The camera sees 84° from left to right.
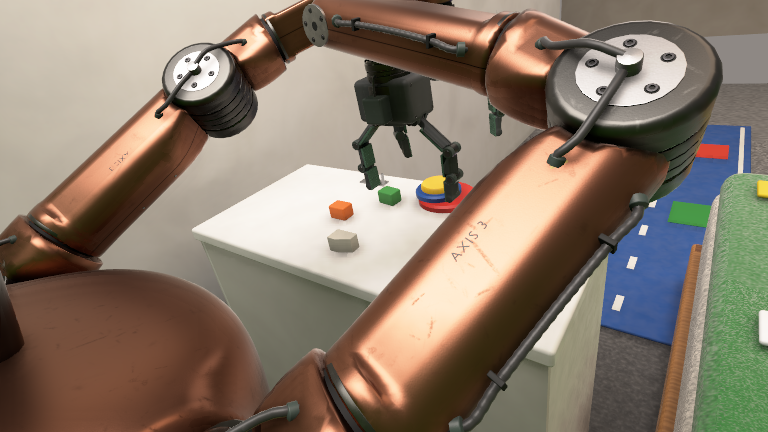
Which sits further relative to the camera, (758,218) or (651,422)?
(651,422)

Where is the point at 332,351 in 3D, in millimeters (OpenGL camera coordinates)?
(-32, -85, -270)

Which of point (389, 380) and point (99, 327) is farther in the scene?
point (99, 327)

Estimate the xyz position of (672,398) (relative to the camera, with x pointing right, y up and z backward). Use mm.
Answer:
(788, -499, -1178)

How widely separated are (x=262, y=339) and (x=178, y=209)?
0.452m

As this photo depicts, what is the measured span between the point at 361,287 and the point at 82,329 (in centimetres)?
47.9

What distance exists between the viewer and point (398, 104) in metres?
0.571

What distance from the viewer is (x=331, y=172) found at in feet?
4.296

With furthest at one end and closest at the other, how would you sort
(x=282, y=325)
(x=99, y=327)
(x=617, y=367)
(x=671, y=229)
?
(x=671, y=229), (x=617, y=367), (x=282, y=325), (x=99, y=327)

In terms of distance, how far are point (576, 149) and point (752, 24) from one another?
7.331m

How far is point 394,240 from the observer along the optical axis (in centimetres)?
91.5

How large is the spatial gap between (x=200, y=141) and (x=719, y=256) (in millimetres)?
1239

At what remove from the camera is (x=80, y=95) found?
1020mm

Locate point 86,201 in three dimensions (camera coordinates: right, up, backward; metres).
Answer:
(-0.366, 0.018, -0.531)

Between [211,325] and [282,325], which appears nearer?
[211,325]

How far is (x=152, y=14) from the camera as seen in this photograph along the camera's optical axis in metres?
1.117

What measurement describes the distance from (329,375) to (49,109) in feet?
3.538

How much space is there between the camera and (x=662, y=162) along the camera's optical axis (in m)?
0.270

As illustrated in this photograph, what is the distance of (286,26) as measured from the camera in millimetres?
610

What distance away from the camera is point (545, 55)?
0.326m

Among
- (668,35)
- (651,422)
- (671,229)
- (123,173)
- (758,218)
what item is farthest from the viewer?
(671,229)

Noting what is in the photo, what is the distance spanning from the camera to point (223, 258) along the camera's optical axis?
110.7 centimetres

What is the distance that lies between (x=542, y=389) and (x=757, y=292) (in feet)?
2.158
